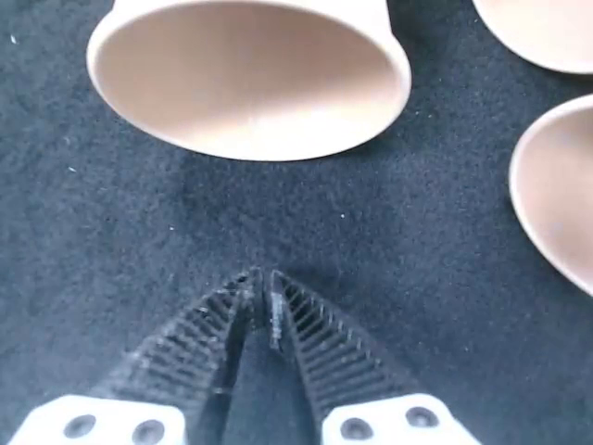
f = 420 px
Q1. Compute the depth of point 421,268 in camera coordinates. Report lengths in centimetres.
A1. It's about 13.9 centimetres away.

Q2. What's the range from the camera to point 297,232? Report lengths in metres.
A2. Depth: 0.141 metres.

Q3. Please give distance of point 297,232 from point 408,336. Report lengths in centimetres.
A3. Roughly 4.9 centimetres.

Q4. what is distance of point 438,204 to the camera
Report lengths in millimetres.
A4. Point 438,204 sits about 141 millimetres away.

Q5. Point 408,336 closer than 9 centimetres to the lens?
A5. No

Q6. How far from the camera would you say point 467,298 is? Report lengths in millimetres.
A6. The camera is 136 millimetres from point 467,298.

